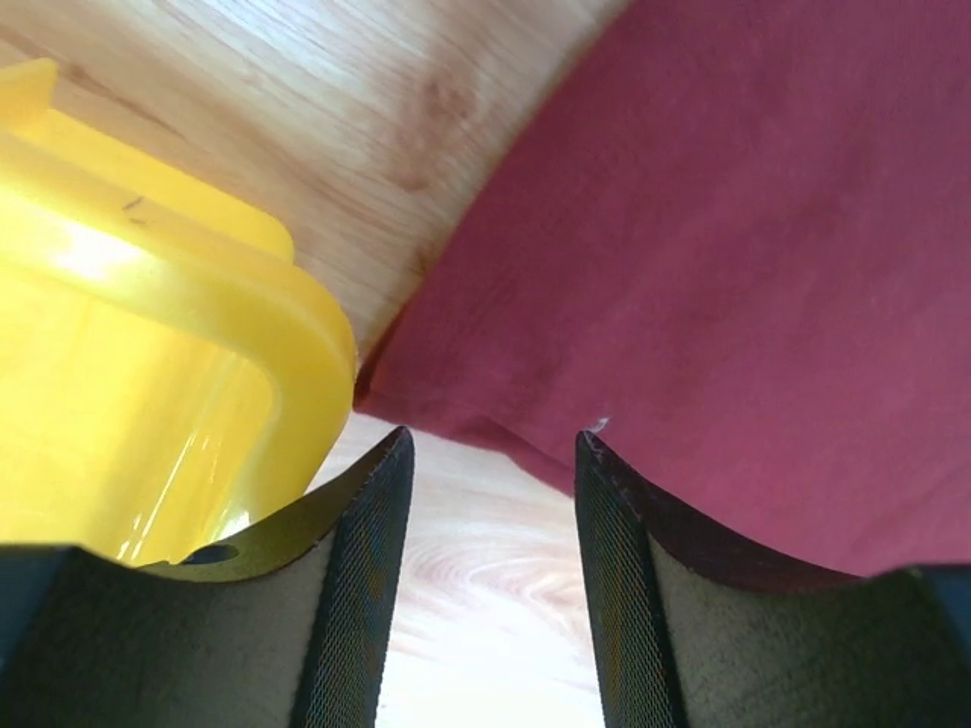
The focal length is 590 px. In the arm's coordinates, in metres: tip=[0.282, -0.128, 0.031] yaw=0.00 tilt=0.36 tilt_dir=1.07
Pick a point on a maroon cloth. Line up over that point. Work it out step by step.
Maroon cloth: at (709, 264)
Spot straight below the gripper: (478, 401)
Offset right in the image ≈ 0.061 m
Offset up in the image ≈ 0.037 m
Image right, in the arm's axes = (cos(yaw), sin(yaw)) = (cos(0.00), sin(0.00)) = (1.000, 0.000)
Image up, in the arm's axes = (-sin(yaw), cos(yaw)) = (0.000, 1.000)
Move = offset right * image right + offset up * image up = 0.061 * (1.000, 0.000) + 0.037 * (0.000, 1.000) = (0.061, 0.037) m
Goal = tip + move = (0.282, -0.128) + (0.061, 0.037) = (0.343, -0.091) m
Length of the move = sqrt(0.061^2 + 0.037^2) = 0.071 m
Lined up already (within 0.02 m)? 0.071 >= 0.02, so no
